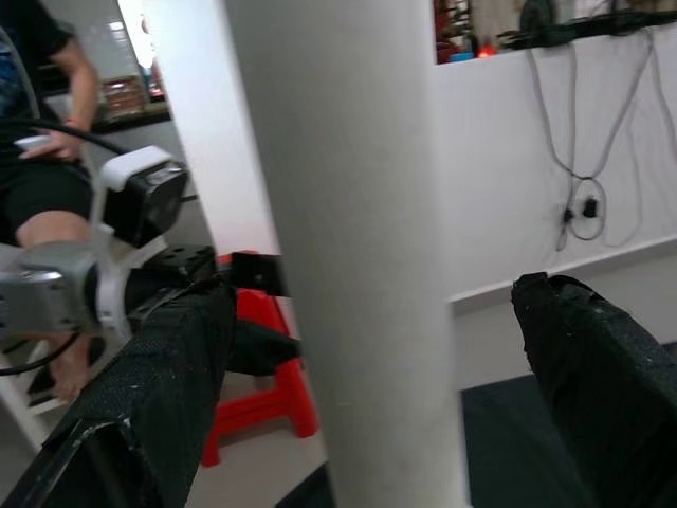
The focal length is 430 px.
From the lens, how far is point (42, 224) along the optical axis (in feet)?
2.843

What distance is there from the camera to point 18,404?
100.9cm

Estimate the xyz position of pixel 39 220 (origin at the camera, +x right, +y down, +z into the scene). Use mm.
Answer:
(-610, -57, 871)

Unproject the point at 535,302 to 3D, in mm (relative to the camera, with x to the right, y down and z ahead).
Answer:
(42, 11, 91)

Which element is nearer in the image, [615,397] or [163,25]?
[615,397]

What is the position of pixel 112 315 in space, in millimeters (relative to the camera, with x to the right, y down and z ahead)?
(-131, 39, 248)

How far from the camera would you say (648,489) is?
65 mm

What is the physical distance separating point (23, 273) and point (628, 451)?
0.996 feet

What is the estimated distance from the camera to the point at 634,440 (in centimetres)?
6.3

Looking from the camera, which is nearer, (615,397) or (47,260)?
(615,397)

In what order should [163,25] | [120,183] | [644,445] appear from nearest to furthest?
1. [644,445]
2. [120,183]
3. [163,25]

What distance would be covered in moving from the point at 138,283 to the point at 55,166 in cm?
82.5

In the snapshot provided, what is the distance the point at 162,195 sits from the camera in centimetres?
22.9

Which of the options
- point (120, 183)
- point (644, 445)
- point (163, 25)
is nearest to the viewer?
point (644, 445)

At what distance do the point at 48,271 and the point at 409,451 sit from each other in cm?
24.3

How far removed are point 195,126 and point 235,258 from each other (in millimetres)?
748

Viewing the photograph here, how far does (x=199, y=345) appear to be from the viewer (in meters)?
0.080

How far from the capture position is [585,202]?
135.2 cm

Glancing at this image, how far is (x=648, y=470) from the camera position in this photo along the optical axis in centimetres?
6.2

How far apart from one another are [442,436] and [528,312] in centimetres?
4.6

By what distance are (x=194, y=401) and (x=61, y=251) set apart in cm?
24.1

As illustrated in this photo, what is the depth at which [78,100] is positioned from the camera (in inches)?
38.75

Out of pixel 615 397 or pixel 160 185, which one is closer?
pixel 615 397
